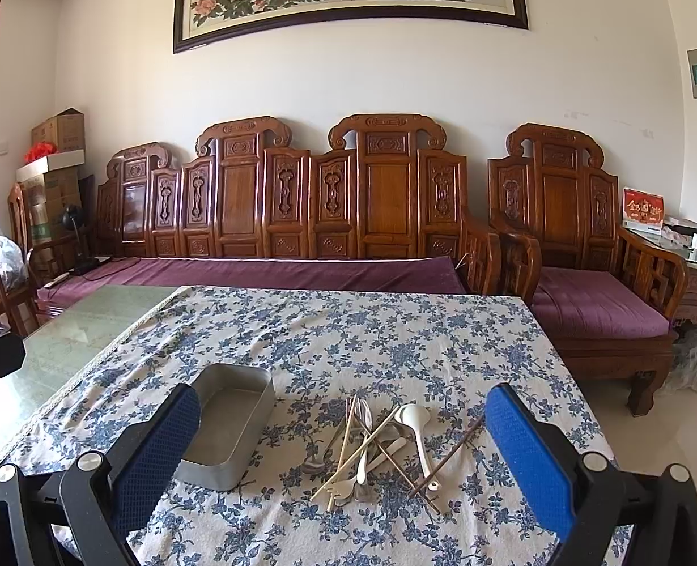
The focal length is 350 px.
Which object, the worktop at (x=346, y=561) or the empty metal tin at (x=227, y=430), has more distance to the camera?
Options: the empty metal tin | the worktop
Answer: the empty metal tin
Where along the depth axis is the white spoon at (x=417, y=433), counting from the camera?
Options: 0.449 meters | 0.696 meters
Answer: 0.449 meters
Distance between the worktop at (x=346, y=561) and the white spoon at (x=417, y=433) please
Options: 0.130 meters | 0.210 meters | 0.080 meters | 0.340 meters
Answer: 0.210 meters
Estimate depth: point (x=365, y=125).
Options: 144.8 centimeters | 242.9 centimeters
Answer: 144.8 centimeters
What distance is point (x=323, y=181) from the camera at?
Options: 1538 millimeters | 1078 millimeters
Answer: 1538 millimeters
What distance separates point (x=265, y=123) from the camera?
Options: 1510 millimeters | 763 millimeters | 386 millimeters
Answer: 1510 millimeters
